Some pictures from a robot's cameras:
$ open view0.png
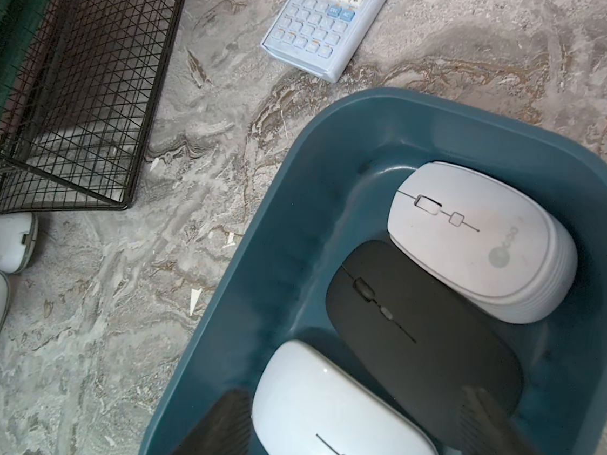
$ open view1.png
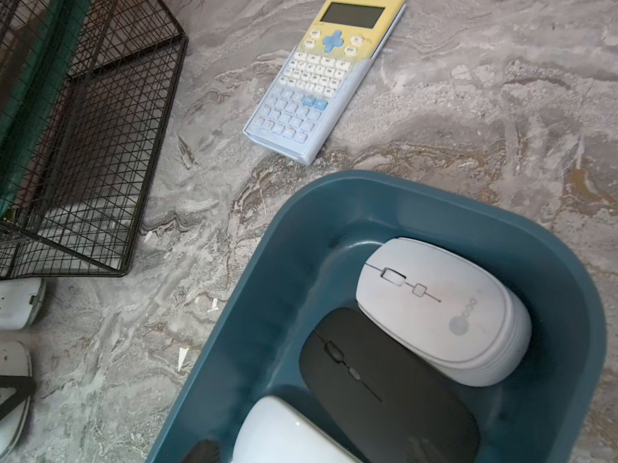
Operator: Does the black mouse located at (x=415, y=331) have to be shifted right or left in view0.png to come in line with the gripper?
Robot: Left.
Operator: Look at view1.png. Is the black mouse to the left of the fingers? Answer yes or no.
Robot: No.
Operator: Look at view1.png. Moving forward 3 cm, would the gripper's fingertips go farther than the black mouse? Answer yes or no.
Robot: No.
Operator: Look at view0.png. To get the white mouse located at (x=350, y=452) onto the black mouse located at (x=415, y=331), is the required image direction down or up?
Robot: Up.
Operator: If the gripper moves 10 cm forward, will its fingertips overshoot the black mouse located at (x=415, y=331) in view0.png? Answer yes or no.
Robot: Yes.
